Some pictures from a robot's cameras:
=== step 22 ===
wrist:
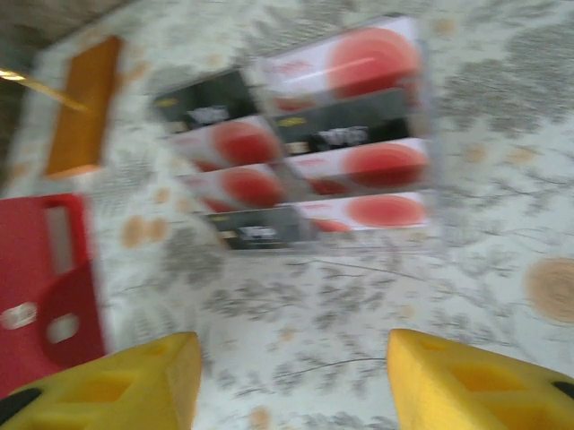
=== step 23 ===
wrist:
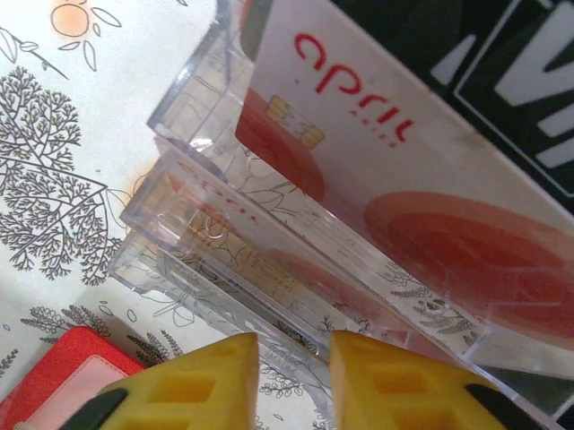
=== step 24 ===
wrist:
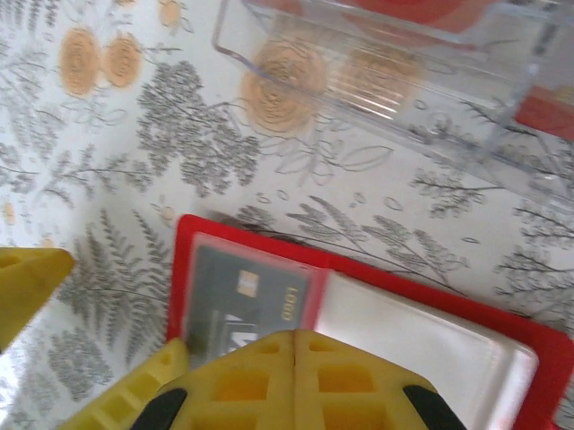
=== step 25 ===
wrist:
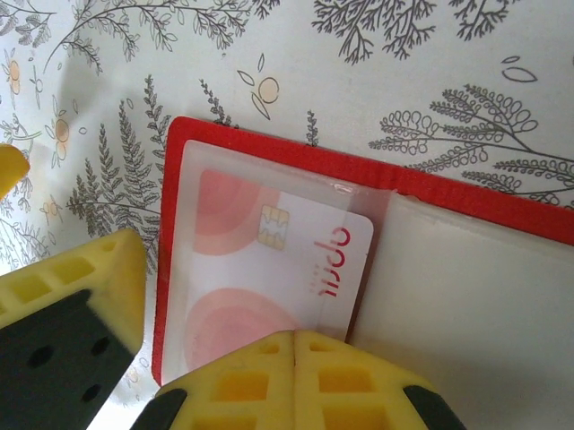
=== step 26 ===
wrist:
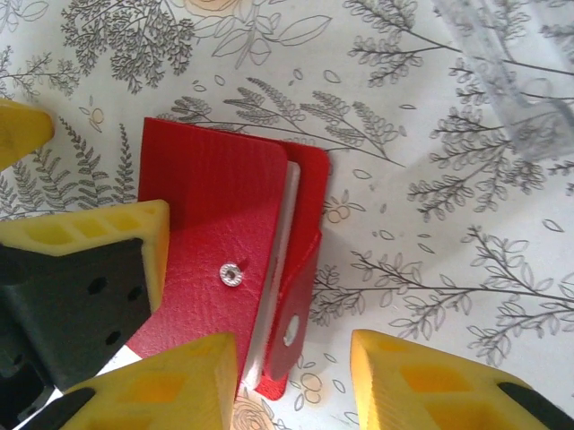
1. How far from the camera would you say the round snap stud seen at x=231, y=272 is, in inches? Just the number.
5.4
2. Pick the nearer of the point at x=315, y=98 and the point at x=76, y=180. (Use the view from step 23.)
point at x=315, y=98
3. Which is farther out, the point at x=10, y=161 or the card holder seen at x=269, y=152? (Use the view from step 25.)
point at x=10, y=161
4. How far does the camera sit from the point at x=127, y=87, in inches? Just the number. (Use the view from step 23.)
5.0
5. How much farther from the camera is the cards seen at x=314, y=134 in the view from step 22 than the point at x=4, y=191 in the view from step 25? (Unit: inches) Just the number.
2.2
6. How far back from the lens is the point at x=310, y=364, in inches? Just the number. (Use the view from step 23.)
5.8
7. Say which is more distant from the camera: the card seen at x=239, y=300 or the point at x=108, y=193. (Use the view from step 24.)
point at x=108, y=193
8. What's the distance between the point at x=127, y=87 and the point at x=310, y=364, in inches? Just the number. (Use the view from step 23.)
5.2
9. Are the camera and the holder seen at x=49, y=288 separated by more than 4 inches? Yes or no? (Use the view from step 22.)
yes
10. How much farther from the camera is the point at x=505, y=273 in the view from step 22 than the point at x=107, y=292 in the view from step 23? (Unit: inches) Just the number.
3.4
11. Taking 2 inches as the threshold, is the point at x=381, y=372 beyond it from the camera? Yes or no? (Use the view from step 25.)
yes
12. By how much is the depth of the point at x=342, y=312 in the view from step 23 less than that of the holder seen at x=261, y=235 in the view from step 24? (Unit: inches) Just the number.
0.8
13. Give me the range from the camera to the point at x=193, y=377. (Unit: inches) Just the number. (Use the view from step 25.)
2.7
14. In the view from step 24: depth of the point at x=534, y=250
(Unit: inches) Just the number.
4.4
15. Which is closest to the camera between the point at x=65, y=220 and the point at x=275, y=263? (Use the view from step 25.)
point at x=275, y=263
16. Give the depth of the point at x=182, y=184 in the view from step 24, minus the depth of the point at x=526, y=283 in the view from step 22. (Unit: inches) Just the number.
-1.4
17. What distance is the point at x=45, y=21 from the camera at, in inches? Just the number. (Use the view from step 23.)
4.8
